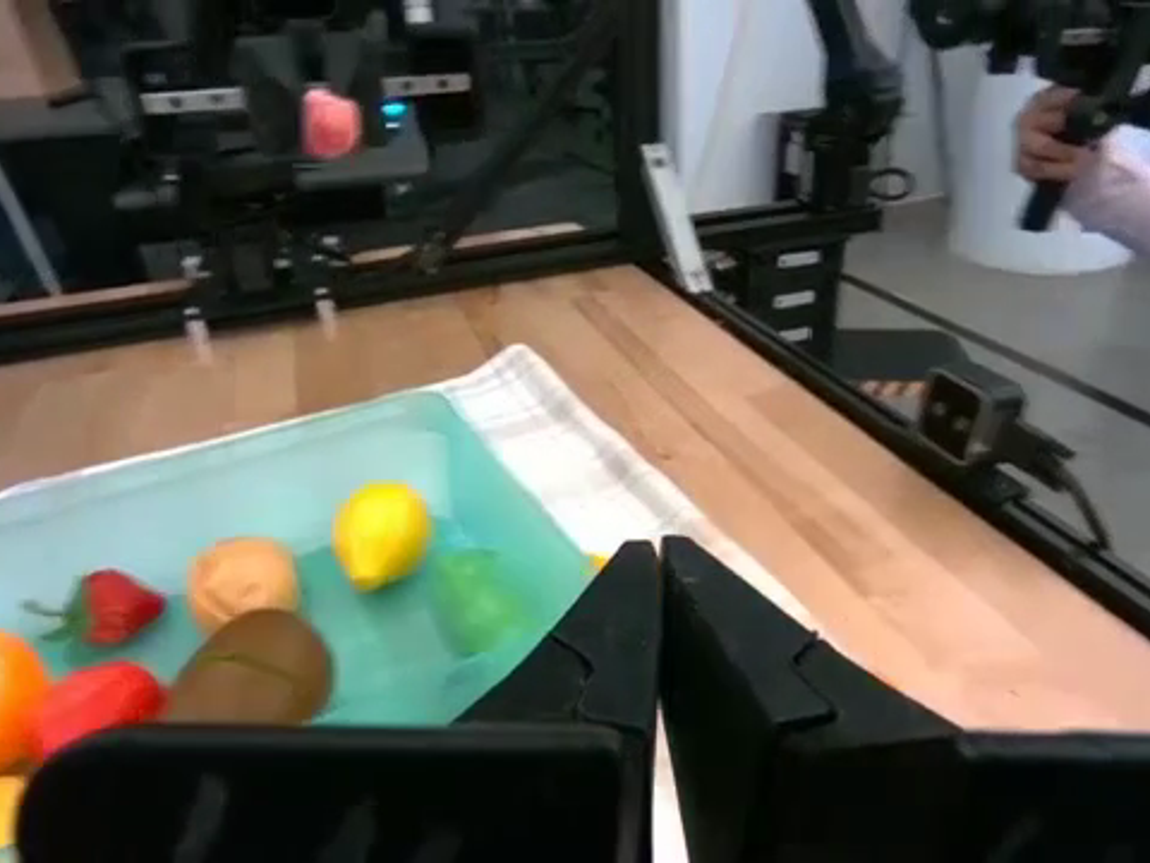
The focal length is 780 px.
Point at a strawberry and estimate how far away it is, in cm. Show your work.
Position in the image: (113, 607)
Edge pixels: (44, 637), (148, 588)
Apparent size = √((148 − 44)² + (637 − 588)²) = 115 px
Real size ≈ 4.7 cm
Depth = focal length × real size / apparent size = 780 × 4.7 / 115 = 31.9 cm
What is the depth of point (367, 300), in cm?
71.4
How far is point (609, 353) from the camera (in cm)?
59.5
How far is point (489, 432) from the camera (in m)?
0.487
